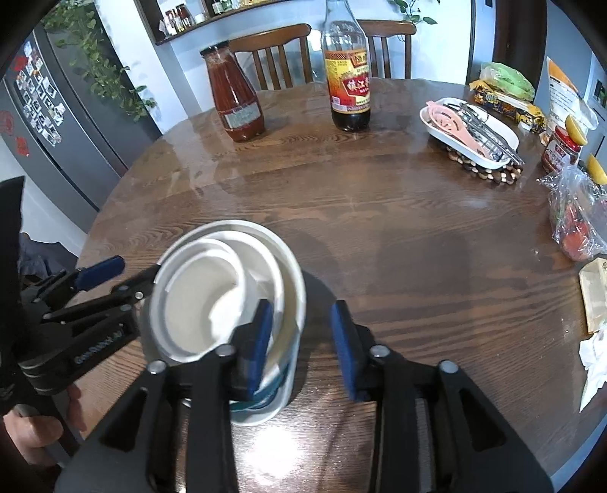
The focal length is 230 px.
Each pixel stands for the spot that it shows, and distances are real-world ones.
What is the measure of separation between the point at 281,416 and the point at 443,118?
0.40 metres

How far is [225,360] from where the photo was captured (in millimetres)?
71

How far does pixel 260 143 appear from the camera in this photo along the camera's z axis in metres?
0.36

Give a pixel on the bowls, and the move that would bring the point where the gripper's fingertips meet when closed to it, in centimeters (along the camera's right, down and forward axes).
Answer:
(213, 300), offset (-7.7, 0.6, 5.1)

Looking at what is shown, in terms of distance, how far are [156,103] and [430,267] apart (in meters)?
1.50

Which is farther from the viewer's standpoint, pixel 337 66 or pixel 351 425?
pixel 337 66

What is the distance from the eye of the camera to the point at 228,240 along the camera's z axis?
0.16 meters

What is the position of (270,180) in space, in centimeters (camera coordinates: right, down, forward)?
(-4.6, -9.2, 30.3)

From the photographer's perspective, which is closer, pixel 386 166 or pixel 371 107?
pixel 386 166

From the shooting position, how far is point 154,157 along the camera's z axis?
0.44m

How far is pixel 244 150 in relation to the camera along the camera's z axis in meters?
0.35

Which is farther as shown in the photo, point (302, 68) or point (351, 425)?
point (302, 68)

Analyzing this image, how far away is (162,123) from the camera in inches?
42.28

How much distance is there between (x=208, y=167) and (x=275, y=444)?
1.289 feet

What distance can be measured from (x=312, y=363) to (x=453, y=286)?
150 mm

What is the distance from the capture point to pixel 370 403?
0.507ft

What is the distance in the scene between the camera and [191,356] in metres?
0.12

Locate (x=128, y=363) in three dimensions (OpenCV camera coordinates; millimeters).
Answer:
(-218, 143, 200)
